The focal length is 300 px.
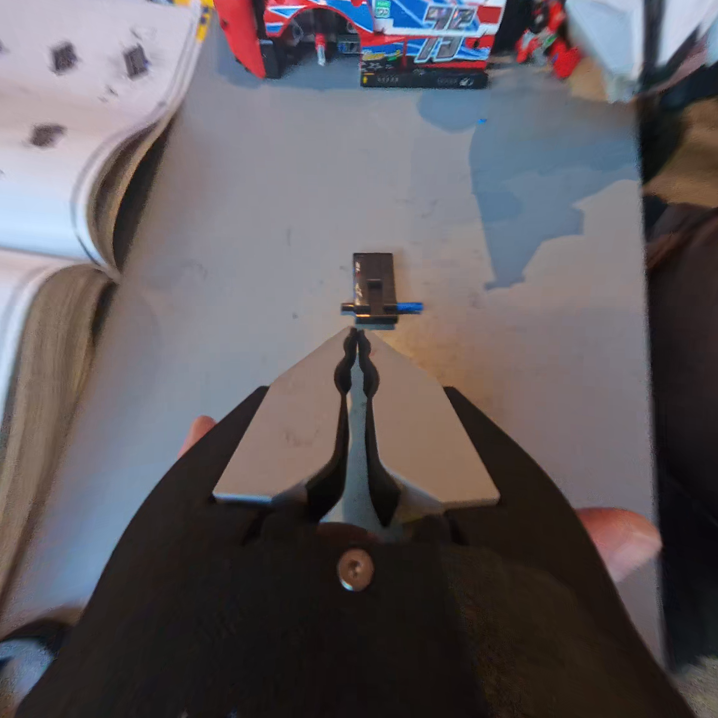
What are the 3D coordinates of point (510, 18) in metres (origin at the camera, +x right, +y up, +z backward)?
(0.113, 0.255, -0.226)

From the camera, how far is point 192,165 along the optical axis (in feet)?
0.657

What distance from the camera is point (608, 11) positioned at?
112 mm

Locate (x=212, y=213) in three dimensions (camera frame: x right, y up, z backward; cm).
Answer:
(-9.3, 9.2, -19.1)

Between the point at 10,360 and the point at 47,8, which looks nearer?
the point at 10,360

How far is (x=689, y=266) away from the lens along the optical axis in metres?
0.241

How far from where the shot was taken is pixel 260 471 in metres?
0.070

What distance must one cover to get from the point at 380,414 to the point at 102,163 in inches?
7.66

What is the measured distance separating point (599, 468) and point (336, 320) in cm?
16.5

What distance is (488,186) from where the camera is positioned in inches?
8.30

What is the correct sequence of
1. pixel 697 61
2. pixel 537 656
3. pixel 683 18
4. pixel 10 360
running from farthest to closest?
1. pixel 697 61
2. pixel 10 360
3. pixel 683 18
4. pixel 537 656

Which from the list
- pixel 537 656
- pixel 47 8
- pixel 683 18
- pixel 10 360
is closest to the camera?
pixel 537 656

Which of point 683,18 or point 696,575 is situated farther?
point 696,575

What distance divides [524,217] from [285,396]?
8.16 inches

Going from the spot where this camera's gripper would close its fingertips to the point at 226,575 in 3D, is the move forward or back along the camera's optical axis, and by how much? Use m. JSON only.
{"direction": "back", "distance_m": 0.103}

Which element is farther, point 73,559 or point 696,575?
point 696,575

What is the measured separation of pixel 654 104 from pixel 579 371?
0.762m

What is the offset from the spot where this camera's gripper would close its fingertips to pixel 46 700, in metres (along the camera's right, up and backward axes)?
(-0.042, -0.061, 0.112)

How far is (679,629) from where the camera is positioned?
23.3 centimetres

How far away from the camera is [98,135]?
0.552 feet

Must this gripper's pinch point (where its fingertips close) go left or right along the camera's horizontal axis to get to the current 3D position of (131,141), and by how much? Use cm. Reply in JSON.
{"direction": "left", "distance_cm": 13.8}

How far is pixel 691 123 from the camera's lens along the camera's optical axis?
122.2cm

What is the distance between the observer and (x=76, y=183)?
0.148m

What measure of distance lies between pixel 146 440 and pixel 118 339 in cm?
5.9

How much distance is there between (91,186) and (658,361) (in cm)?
38.7

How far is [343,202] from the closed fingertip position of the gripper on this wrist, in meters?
0.101

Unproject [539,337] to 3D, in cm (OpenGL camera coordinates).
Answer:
(10.8, 1.3, -18.1)
